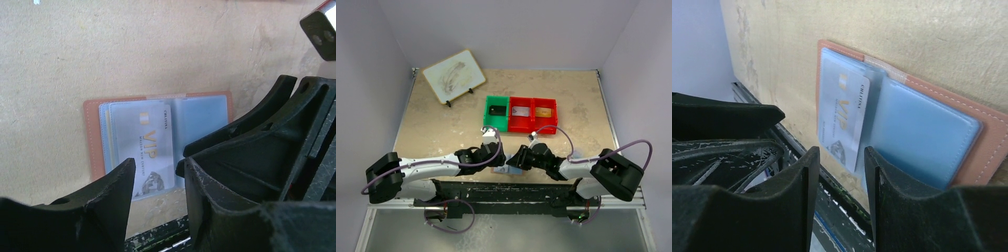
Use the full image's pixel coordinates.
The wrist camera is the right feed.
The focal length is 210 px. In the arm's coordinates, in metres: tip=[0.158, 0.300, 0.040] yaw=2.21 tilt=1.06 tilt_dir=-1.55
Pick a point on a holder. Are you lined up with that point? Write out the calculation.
Holder: at (929, 136)
Spot straight below the gripper: (859, 144)
Error right in the image ≈ 0.055 m
Error up in the image ≈ 0.025 m
Image right, in the arm's axes = (cos(yaw), sin(yaw)) = (cos(2.21), sin(2.21)) = (-0.597, 0.803)
Image up, in the arm's axes = (-sin(yaw), cos(yaw)) = (-0.803, -0.597)
Move = error right * image right + error up * image up = 0.055 * (-0.597, 0.803) + 0.025 * (-0.803, -0.597) = (-0.053, 0.029) m
Target = tip + move = (0.158, 0.300) + (-0.053, 0.029) = (0.105, 0.329) m
Distance to move = sqrt((-0.053)^2 + 0.029^2) = 0.060 m
Lined up (within 0.02 m)? 0.060 >= 0.02, so no
